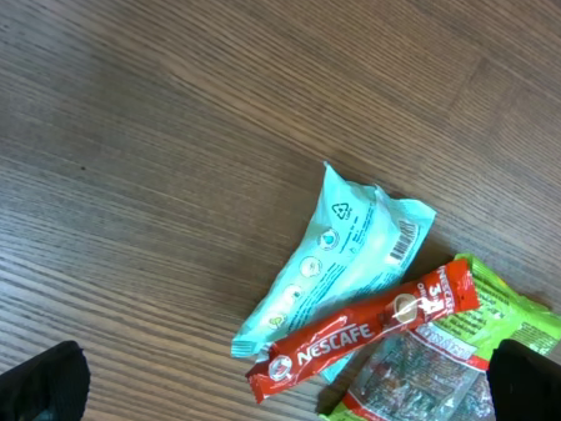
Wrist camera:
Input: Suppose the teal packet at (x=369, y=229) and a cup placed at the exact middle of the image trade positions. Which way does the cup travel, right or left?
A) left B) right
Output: B
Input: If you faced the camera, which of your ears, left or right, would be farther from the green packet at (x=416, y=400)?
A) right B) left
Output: A
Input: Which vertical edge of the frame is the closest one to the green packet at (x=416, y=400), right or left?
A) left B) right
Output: B
